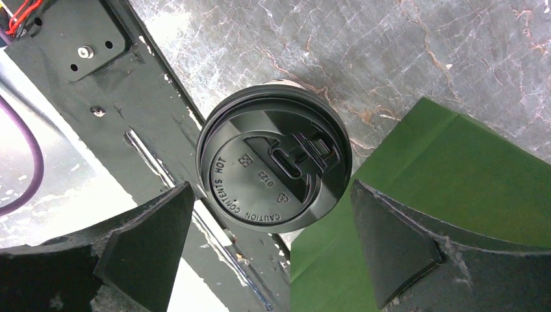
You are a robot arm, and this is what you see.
Side to side, the width of the black lid is about 8.4 centimeters.
